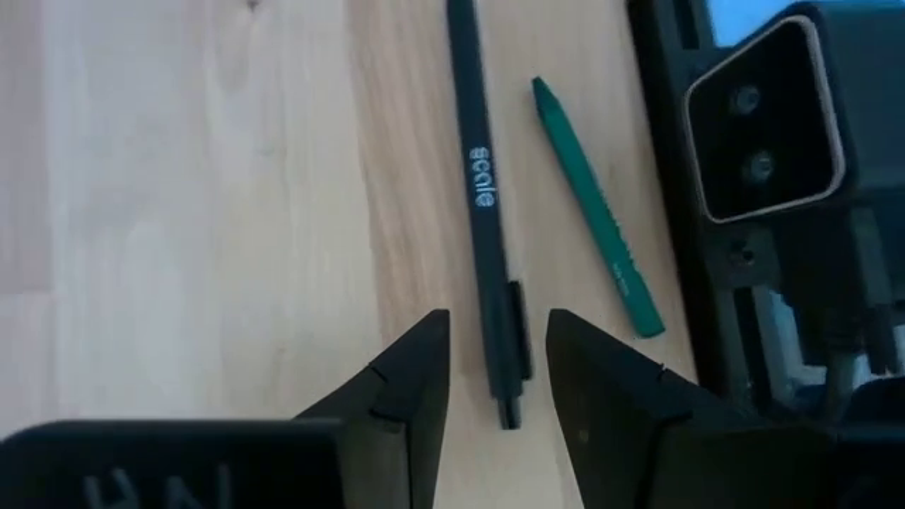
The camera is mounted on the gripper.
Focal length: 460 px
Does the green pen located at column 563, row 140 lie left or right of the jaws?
Should be right.
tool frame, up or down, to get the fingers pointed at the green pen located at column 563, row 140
Move up.
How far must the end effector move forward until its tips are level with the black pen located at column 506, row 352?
Close to 2.1cm.
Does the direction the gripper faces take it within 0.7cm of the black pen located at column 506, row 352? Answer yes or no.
No
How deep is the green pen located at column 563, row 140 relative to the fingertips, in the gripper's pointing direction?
Approx. 5.5cm.
